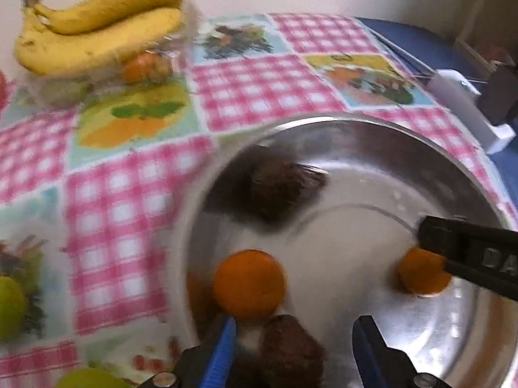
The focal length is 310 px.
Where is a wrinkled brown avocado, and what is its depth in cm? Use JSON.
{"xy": [292, 359], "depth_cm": 14.5}
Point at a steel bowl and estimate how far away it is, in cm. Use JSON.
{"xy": [339, 248], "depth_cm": 20.7}
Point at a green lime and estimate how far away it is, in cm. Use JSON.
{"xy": [101, 383], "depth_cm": 12.0}
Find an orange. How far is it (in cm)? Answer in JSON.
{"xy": [420, 269], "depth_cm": 17.9}
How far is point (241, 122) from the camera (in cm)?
23.5
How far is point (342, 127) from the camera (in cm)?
21.8
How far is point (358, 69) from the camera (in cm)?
31.2
